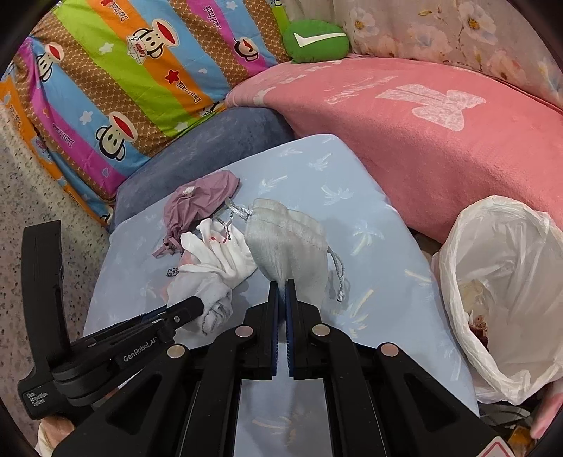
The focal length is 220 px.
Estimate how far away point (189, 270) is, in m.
0.21
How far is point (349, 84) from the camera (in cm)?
47.9
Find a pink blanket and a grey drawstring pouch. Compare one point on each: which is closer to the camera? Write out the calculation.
Pink blanket: pixel (446, 138), depth ≈ 24.6 cm
Grey drawstring pouch: pixel (286, 242), depth ≈ 13.7 cm
Compare the depths: 13.7 < 24.6
Closer: grey drawstring pouch
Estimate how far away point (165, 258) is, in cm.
34.3
